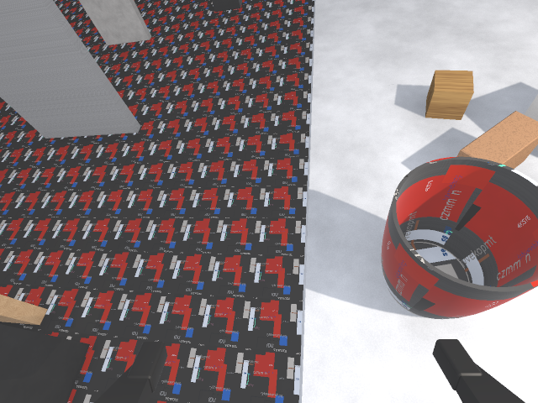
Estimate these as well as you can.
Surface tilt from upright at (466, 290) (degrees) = 0 deg
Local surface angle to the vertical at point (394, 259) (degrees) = 1 deg
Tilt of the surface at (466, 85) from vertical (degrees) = 90 deg
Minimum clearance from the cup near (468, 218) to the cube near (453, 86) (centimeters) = 13.9 cm
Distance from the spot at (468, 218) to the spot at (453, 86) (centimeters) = 15.1 cm
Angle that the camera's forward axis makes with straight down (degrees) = 35 deg
